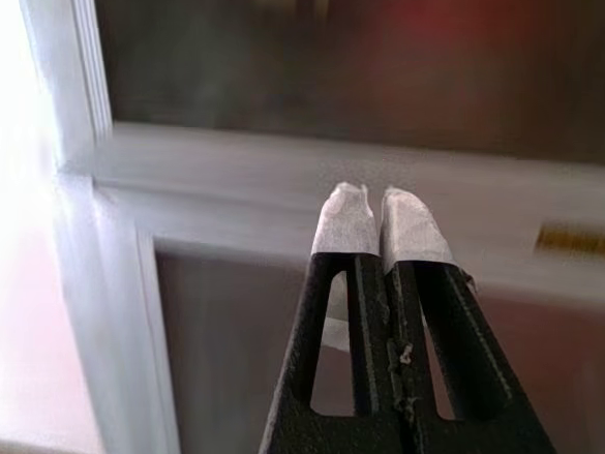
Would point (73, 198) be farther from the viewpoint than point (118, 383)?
no
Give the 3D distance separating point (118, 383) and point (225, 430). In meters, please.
0.092
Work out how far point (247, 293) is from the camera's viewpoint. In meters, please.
0.430
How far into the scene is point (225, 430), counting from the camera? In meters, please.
0.530
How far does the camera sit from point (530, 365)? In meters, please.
0.421
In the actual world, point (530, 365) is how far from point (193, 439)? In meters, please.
0.278
